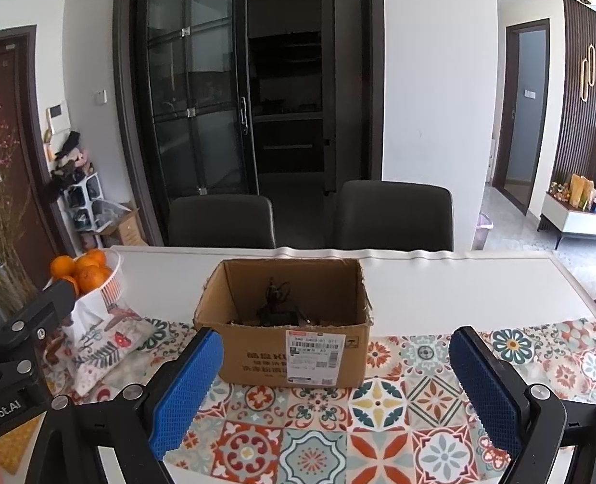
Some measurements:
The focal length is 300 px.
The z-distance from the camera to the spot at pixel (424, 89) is 121.7 centimeters.
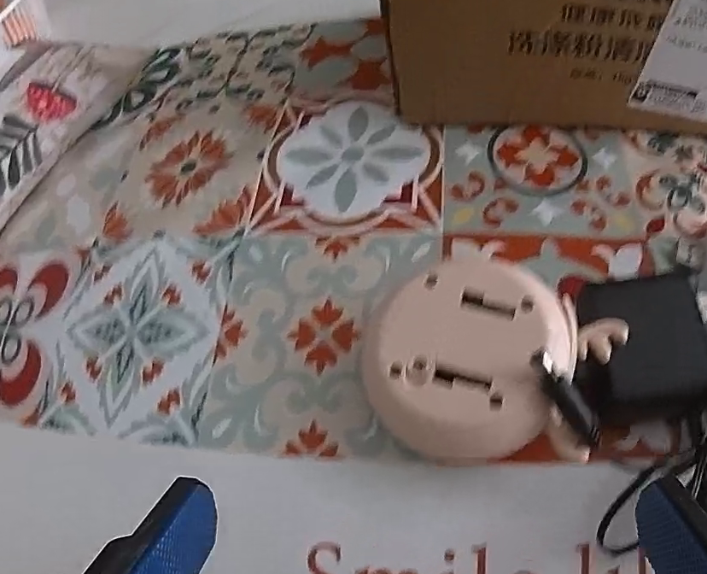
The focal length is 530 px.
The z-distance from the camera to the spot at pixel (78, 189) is 29.3 centimeters.
